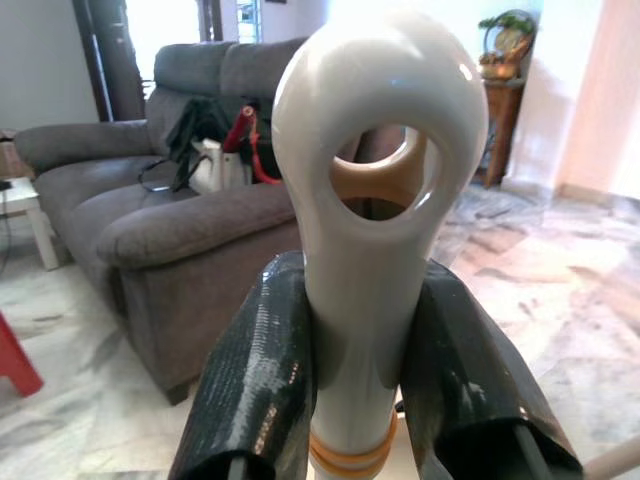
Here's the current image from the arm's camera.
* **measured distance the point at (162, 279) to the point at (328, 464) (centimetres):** 82.7
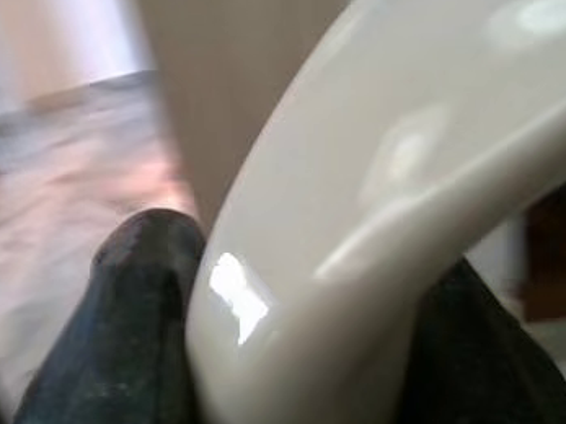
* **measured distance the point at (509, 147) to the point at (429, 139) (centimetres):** 1.1
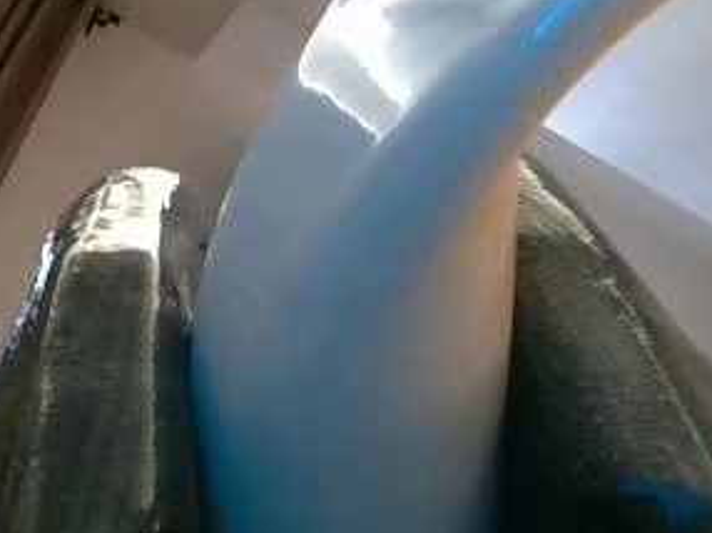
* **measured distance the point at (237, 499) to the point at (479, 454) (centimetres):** 1.5
